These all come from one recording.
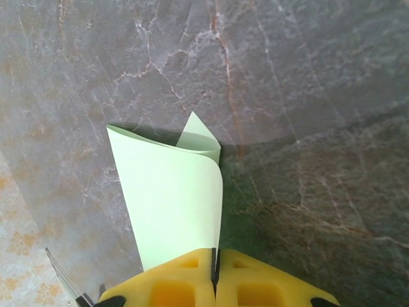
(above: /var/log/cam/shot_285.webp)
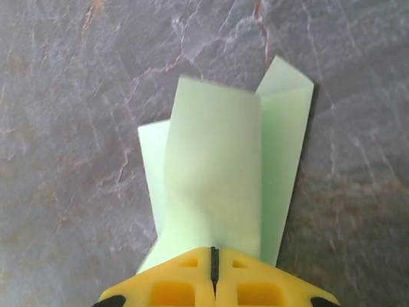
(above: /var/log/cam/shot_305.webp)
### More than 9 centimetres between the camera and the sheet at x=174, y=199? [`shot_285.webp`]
Yep.

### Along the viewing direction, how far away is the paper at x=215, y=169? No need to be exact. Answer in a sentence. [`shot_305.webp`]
It's about 9 centimetres away.

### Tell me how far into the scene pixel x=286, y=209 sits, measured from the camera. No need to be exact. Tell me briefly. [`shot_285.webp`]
Roughly 8 centimetres from the viewpoint.

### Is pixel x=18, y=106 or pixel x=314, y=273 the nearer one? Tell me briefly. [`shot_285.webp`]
Closer: pixel x=314, y=273

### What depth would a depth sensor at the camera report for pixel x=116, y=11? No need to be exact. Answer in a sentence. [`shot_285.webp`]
It's roughly 10 centimetres from the lens.

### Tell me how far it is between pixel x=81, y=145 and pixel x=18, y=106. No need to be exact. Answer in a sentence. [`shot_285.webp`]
My estimate is 14 centimetres.

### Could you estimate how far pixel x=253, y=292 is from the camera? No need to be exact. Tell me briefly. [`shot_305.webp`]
About 7 centimetres from the camera.

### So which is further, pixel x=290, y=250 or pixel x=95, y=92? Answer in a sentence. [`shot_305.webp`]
Pixel x=95, y=92 is further.

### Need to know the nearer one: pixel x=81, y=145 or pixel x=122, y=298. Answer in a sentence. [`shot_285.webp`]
Pixel x=122, y=298 is closest.

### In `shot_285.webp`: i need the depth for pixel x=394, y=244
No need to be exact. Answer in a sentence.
That's 6 centimetres.

